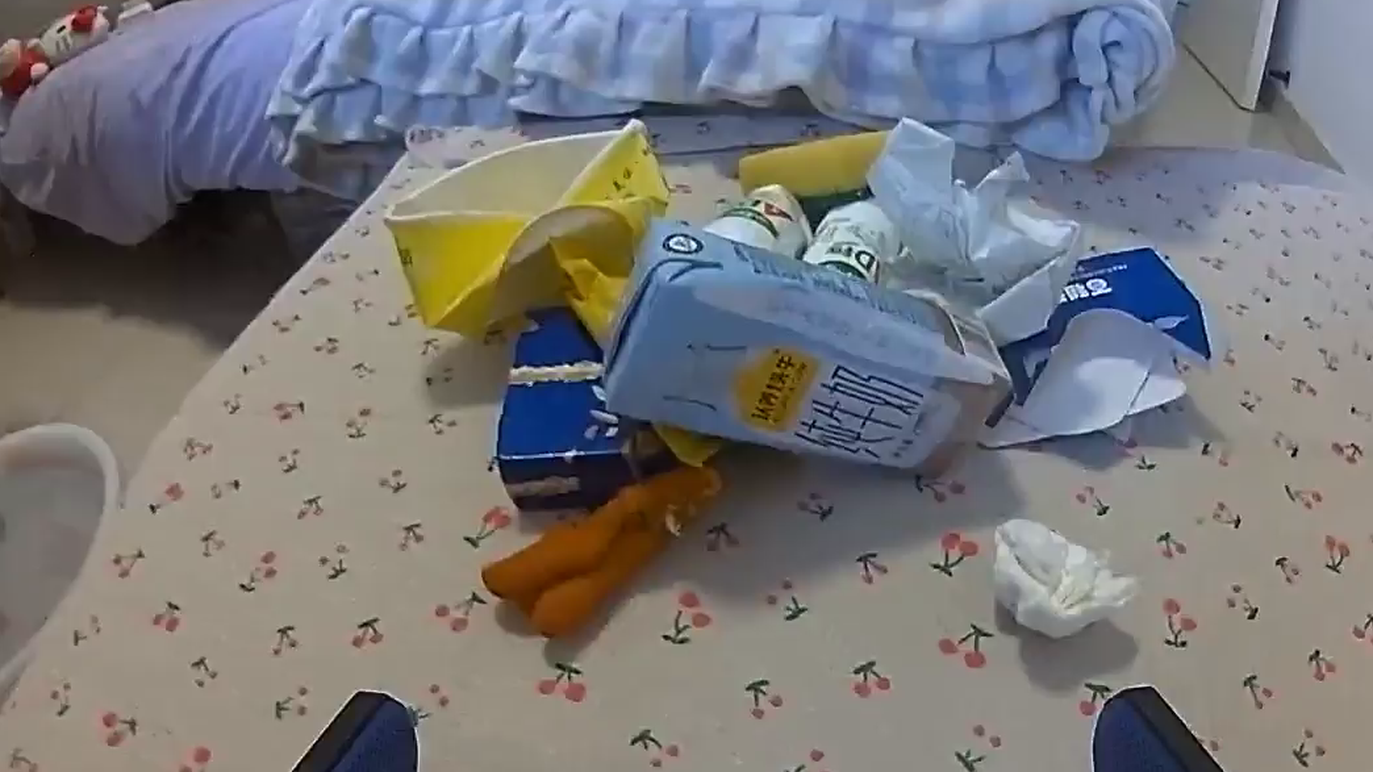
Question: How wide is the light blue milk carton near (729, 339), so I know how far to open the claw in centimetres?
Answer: 5.7 centimeters

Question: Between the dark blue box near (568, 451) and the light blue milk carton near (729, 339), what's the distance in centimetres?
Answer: 6.7 centimeters

